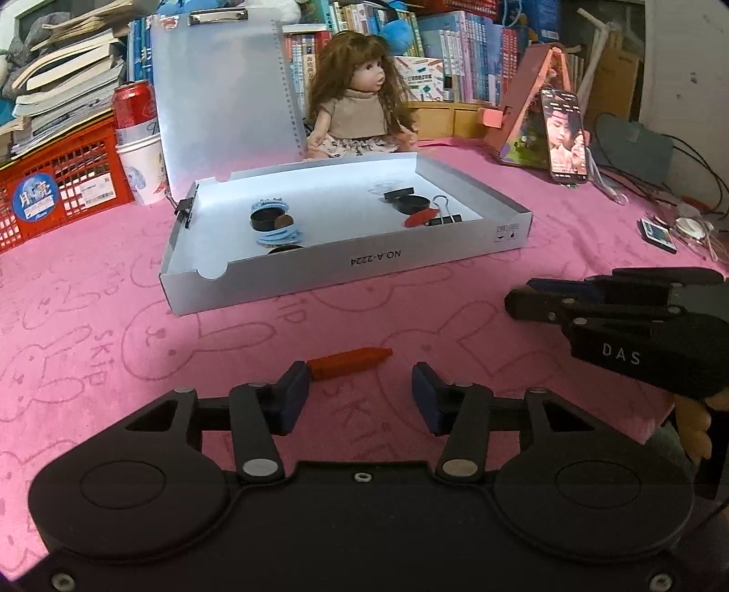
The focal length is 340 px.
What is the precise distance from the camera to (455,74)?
0.616m

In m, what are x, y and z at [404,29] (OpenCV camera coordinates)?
(0.080, -0.496, 0.515)

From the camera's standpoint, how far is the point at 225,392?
0.539ft

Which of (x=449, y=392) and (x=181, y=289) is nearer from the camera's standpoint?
(x=449, y=392)

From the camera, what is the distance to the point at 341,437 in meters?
0.146

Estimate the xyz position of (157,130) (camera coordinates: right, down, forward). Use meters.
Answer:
(-0.292, -0.223, 0.383)

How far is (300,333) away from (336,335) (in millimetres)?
22

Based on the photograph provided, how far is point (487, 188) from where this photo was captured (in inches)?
12.77

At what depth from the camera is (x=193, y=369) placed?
175 mm

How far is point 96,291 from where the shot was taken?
0.236 metres

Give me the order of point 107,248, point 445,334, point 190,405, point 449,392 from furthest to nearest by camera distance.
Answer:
point 107,248
point 445,334
point 449,392
point 190,405

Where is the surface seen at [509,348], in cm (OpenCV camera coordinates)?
(8.9, 3.7, 19.1)

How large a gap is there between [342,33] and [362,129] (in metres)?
0.171

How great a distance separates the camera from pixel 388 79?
49.2cm

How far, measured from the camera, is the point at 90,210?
16.19 inches

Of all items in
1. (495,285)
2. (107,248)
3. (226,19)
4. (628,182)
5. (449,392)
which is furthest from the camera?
(628,182)

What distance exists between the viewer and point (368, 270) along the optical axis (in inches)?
9.55

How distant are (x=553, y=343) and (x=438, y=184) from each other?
27.5 cm

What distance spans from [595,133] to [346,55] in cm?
61.3

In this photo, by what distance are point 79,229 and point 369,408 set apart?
1.599 feet

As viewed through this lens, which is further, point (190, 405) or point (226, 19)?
point (226, 19)

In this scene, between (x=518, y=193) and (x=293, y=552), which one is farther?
(x=518, y=193)

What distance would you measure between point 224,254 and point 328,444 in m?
0.195
